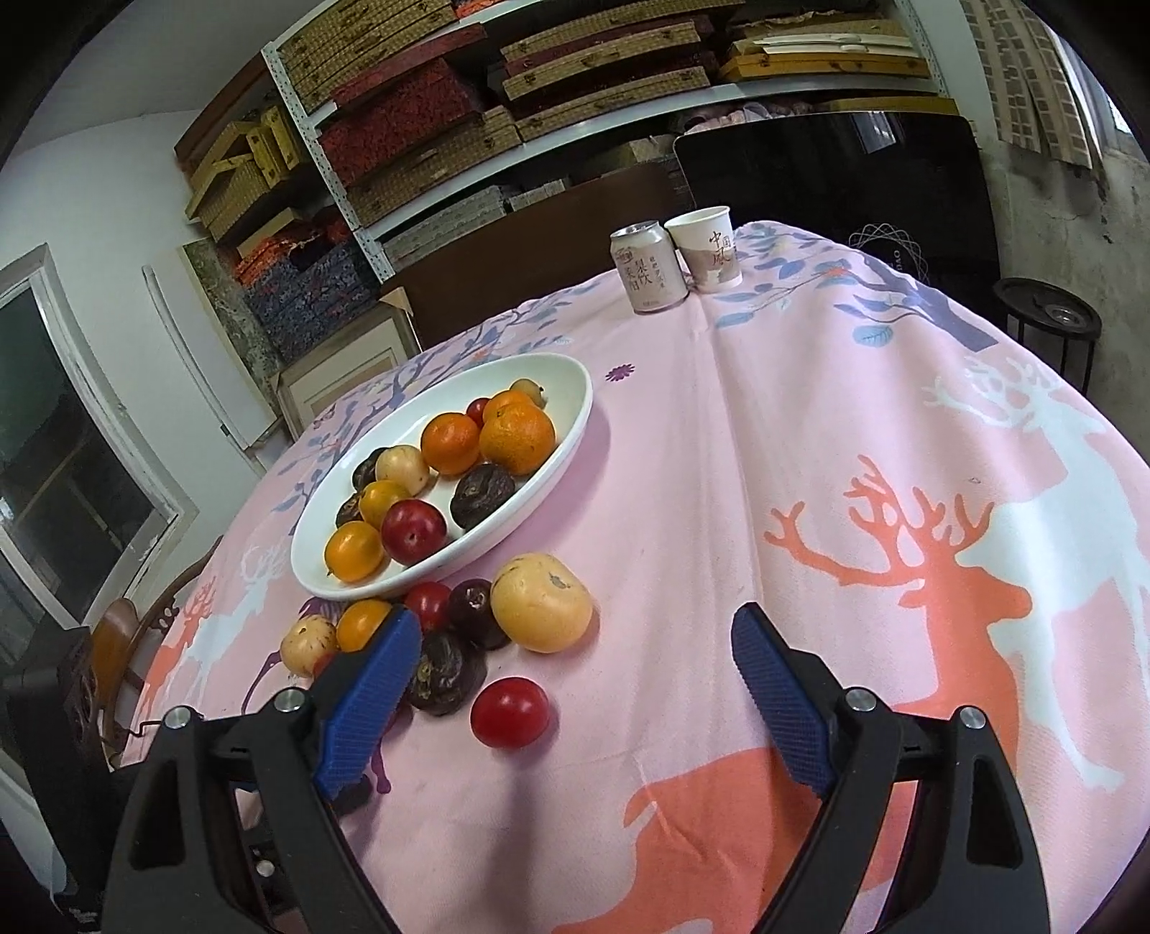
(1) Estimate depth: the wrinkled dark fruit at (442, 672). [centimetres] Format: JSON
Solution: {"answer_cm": 17.1}
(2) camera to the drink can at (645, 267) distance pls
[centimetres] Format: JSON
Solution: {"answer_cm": 40.1}
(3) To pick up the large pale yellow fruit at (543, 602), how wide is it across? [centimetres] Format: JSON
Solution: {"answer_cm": 4.2}
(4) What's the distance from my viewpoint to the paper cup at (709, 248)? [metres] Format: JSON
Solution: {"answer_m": 0.383}
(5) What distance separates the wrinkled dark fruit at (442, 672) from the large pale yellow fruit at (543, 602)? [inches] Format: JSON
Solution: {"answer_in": 2.2}
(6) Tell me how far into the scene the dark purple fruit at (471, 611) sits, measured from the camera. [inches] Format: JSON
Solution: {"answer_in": 7.4}
